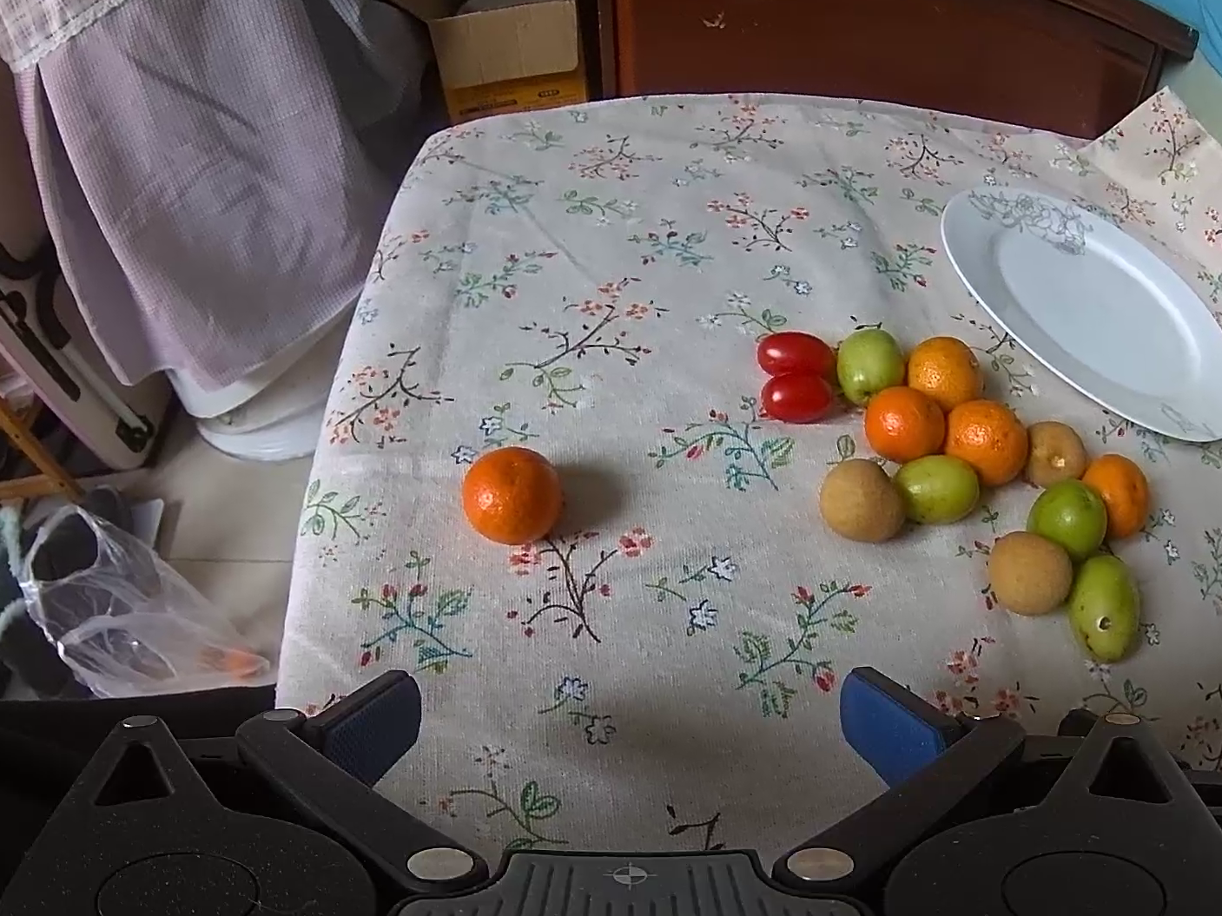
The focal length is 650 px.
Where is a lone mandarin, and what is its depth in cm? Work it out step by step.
Location: (511, 494)
Opposite edges: (461, 495), (563, 495)
Apparent span = 563 - 461 = 102 px
Physical span ≈ 3.2 cm
Distance from the camera = focal length * physical span / apparent span = 650 * 3.2 / 102 = 20.4 cm
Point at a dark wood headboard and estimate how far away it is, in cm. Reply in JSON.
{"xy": [848, 15], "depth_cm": 31.9}
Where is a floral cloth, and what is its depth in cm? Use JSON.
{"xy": [596, 284], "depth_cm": 28.6}
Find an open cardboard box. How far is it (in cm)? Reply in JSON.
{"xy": [509, 49], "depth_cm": 43.4}
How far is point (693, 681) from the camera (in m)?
0.19
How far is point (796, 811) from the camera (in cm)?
16.4
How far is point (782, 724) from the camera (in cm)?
17.9
